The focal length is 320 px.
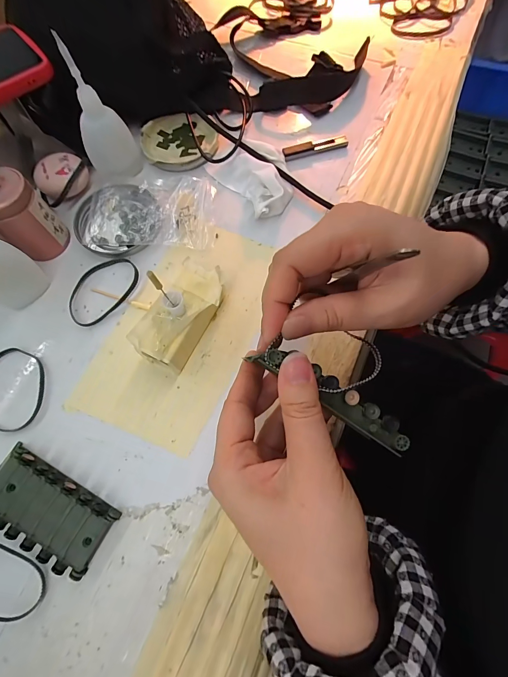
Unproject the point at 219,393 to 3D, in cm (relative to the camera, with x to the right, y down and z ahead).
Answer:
(-2.7, 4.3, 25.0)

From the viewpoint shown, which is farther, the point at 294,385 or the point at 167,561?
the point at 167,561

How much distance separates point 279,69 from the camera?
0.376m

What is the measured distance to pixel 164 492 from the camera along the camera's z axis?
22.8 cm

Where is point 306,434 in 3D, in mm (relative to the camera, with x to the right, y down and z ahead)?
(25, 45, 151)

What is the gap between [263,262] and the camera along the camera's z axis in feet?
0.946

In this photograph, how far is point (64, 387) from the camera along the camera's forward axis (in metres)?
0.257

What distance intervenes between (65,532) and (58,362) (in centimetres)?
12.5

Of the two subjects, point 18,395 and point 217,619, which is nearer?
point 217,619

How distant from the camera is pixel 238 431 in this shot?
17.3cm

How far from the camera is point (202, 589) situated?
20.3cm

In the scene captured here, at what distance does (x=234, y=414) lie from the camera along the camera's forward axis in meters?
0.180

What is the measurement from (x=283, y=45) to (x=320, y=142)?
179 millimetres

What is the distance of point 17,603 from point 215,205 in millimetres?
333

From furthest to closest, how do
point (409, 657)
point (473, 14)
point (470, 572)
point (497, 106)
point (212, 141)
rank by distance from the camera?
point (497, 106) > point (473, 14) > point (212, 141) > point (470, 572) > point (409, 657)

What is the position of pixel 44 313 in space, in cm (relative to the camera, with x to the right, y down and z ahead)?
(-18.1, -2.2, 27.8)

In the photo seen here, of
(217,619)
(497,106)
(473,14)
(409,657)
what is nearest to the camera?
(409,657)

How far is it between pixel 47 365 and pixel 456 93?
0.498 m

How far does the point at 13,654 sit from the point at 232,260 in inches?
12.18

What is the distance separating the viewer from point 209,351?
10.31 inches

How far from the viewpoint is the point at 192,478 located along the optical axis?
9.05 inches

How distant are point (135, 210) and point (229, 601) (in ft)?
1.048

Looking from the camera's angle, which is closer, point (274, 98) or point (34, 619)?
point (34, 619)
